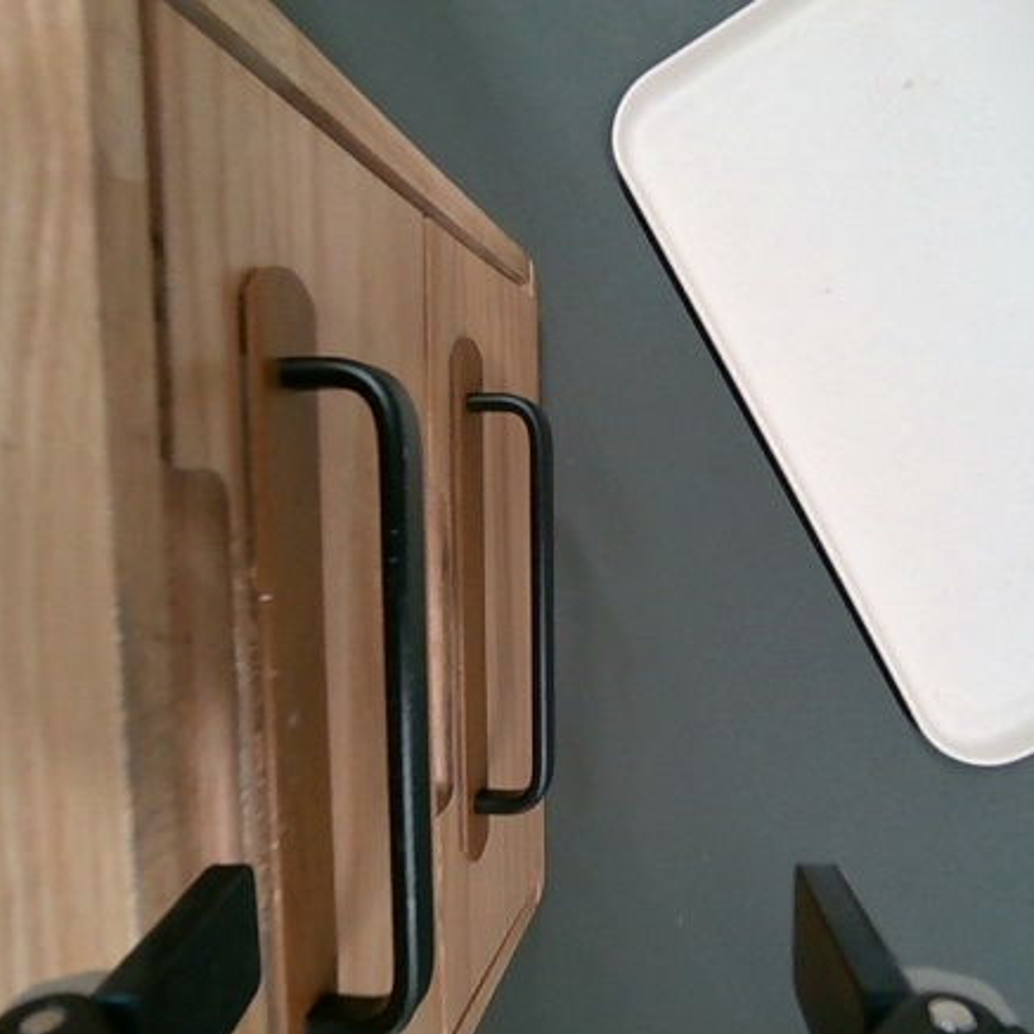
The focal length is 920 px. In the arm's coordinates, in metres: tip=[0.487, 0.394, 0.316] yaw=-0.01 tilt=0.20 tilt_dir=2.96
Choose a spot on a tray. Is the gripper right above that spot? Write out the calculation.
Tray: at (990, 247)
Spot straight below the gripper: (680, 609)
Gap right in the image ≈ 0.147 m
Gap up in the image ≈ 0.173 m
Image right, in the arm's axes = (cos(yaw), sin(yaw)) = (cos(-0.01), sin(-0.01)) = (1.000, -0.010)
Image up, in the arm's axes = (-sin(yaw), cos(yaw)) = (0.010, 1.000)
Move = gap right × image right + gap up × image up = 0.147 × (1.000, -0.010) + 0.173 × (0.010, 1.000) = (0.149, 0.172) m
New position = tip + move = (0.487, 0.394) + (0.149, 0.172) = (0.636, 0.566) m
Distance to move = √(0.149² + 0.172²) = 0.228 m
Lined up (within 0.02 m)? 0.228 ≥ 0.02, so no
